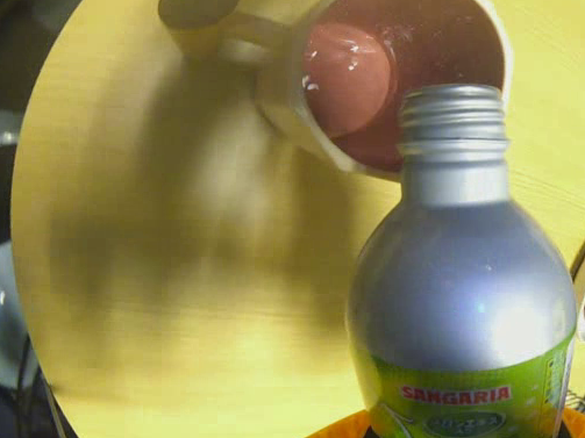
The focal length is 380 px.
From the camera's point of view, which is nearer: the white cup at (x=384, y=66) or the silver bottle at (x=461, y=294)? the silver bottle
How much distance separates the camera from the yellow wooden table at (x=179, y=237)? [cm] about 27.0 cm
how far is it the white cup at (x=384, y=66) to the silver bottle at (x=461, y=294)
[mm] about 211 mm
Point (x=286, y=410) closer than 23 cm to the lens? no
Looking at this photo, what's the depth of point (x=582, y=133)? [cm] about 29.4 cm
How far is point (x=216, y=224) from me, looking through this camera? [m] about 0.272 m
